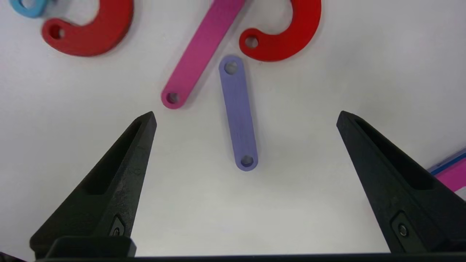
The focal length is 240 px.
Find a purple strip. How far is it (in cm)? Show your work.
Pixel: (238, 112)
Endpoints: (229, 55), (247, 171)
Span in the image = sqrt((247 - 229)^2 + (171 - 55)^2) = 117 px
Actual span: about 8.9 cm
Distance from the camera = focal length * actual span / span in the image = 240 * 8.9 / 117 = 18.3 cm
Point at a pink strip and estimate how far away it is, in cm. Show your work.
Pixel: (204, 51)
Endpoints: (189, 43), (212, 57)
Span in the image = sqrt((212 - 189)^2 + (57 - 43)^2) = 27 px
Actual span: about 1.9 cm
Distance from the camera = focal length * actual span / span in the image = 240 * 1.9 / 27 = 16.9 cm
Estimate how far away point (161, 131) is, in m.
0.18
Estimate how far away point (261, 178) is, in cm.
19.2
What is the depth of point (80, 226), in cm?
6.4
